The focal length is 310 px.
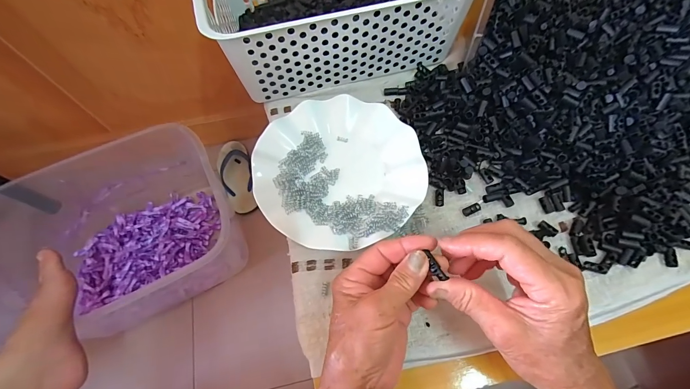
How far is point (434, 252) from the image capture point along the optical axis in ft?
0.823

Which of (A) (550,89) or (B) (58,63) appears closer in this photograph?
(A) (550,89)

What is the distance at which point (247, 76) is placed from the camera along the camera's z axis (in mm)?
355

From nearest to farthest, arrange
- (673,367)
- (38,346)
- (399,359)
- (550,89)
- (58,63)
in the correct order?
(399,359), (550,89), (38,346), (58,63), (673,367)

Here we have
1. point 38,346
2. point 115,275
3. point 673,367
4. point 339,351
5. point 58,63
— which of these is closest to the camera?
point 339,351

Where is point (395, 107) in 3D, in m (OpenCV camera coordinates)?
(0.064, -0.111, 0.392)

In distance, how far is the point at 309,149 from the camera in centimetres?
36.3

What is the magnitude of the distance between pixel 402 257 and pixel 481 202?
0.460ft

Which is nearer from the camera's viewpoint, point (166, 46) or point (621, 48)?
point (621, 48)

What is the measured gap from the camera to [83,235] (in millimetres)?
832

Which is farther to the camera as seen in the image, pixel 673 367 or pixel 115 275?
pixel 673 367

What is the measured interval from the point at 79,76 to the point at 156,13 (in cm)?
23.6

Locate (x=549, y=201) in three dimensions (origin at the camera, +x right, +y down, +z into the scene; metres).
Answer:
(0.219, 0.007, 0.332)

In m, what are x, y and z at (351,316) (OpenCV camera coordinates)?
(0.005, 0.091, 0.232)

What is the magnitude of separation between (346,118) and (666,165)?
0.349 m

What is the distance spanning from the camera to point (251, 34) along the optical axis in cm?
30.6

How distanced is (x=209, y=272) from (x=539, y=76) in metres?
0.794

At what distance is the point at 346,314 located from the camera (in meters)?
0.236

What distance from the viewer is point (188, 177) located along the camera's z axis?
36.73 inches

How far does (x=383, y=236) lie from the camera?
12.02 inches

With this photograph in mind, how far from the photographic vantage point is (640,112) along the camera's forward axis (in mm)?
326

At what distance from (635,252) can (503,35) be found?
25.8 cm
